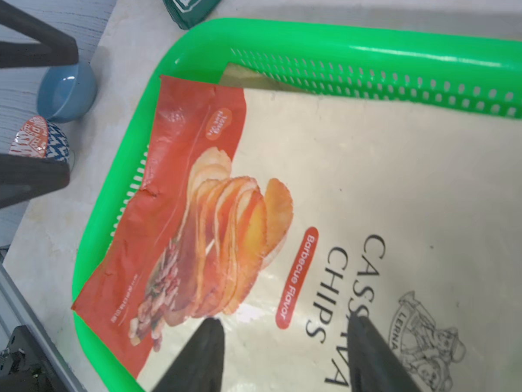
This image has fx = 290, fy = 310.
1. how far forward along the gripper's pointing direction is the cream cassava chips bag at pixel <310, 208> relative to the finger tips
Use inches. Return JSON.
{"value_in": 2.8}
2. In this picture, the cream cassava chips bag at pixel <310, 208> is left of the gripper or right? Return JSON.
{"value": "right"}
